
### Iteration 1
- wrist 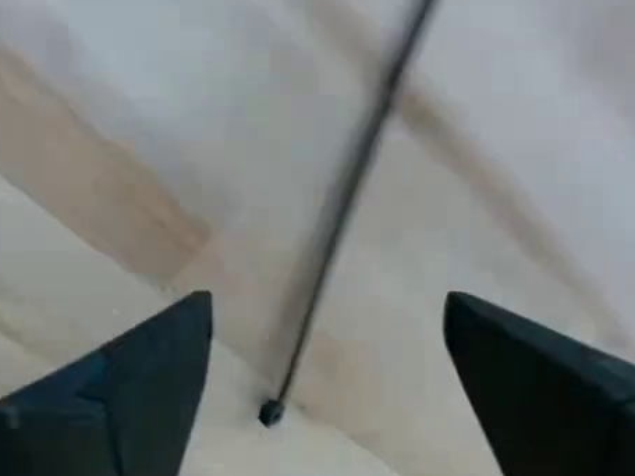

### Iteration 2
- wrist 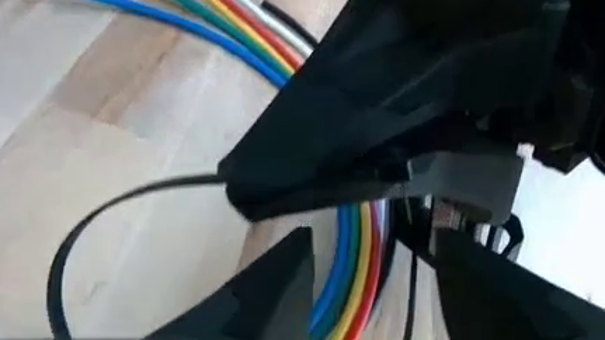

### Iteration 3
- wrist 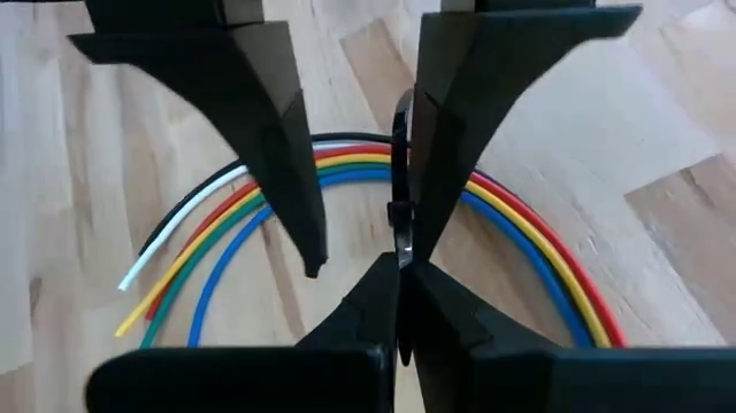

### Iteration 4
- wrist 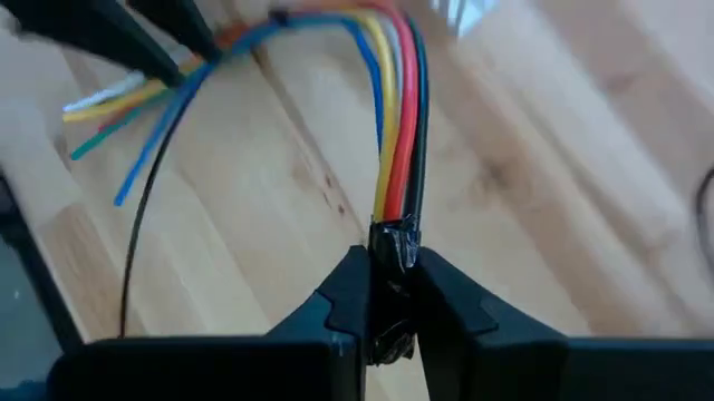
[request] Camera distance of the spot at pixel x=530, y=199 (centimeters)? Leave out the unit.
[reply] 23.0
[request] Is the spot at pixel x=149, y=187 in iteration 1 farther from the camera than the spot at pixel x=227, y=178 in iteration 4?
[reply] no
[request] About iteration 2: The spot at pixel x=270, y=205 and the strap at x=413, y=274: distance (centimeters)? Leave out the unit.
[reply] 12.1
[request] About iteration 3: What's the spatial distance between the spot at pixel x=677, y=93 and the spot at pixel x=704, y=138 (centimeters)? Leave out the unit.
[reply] 2.4
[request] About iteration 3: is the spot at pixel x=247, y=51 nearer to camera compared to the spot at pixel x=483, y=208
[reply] yes
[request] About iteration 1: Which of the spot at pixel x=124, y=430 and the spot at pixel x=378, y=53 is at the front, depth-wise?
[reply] spot at pixel x=124, y=430
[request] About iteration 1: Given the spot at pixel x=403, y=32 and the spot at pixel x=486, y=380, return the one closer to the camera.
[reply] spot at pixel x=486, y=380
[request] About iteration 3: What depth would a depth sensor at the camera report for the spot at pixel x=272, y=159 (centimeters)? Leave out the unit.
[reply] 8.9
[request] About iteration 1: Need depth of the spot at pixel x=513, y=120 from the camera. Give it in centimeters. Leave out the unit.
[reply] 14.2
